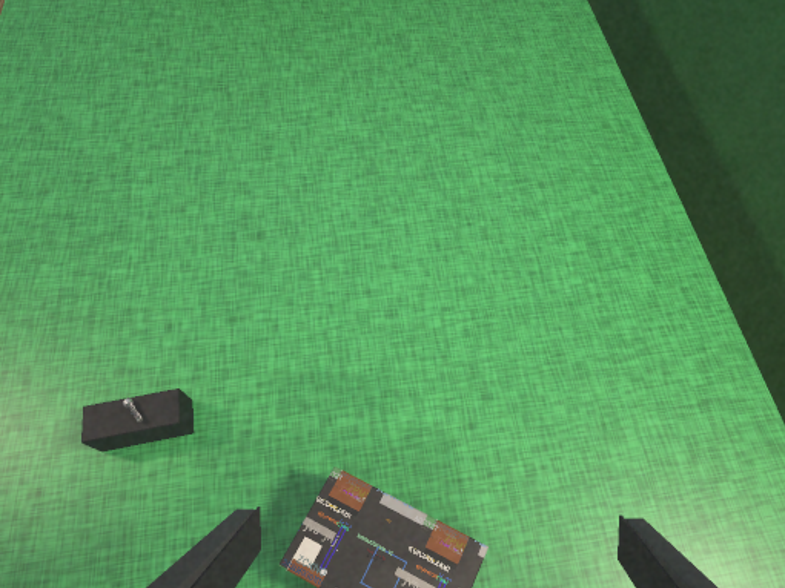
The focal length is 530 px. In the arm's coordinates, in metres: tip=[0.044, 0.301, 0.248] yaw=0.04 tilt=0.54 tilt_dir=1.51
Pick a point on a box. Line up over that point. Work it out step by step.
Box: at (386, 561)
Going straight down, the gripper lands at: (416, 565)
Gap right in the image ≈ -0.018 m
Gap up in the image ≈ 0.003 m
Image right, in the arm's axes = (cos(yaw), sin(yaw)) = (cos(0.04), sin(0.04)) = (0.999, 0.040)
Image up, in the arm's axes = (-sin(yaw), cos(yaw)) = (-0.040, 0.999)
Move = gap right · image right + gap up · image up = -0.018 · (0.999, 0.040) + 0.003 · (-0.040, 0.999) = (-0.018, 0.002) m
Target = tip + move = (0.044, 0.301) + (-0.018, 0.002) = (0.026, 0.303) m
Length of the move = √((-0.018)² + 0.002²) = 0.018 m
Lined up to begin with (within 0.02 m)? 0.018 < 0.02, so yes
